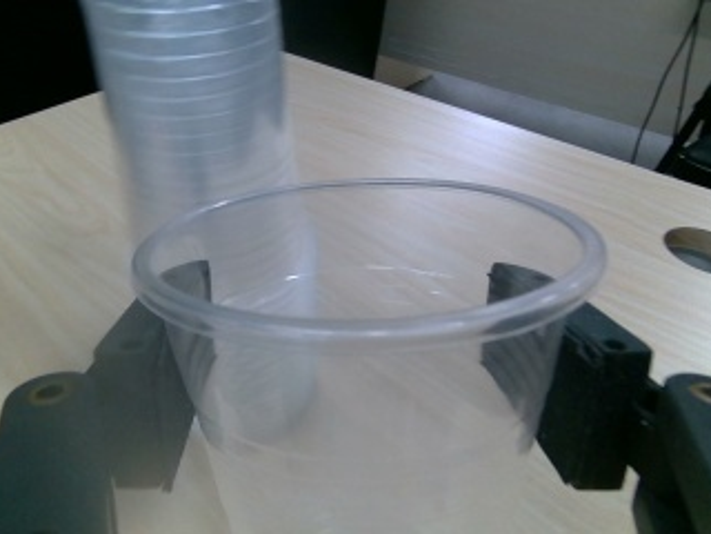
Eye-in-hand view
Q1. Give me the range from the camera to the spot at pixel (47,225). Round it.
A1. 33cm

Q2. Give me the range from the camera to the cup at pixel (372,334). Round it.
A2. 6cm

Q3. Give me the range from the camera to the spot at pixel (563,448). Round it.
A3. 8cm

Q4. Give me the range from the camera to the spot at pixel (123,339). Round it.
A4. 7cm

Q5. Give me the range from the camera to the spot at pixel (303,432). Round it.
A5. 7cm

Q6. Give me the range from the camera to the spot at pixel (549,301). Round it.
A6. 7cm

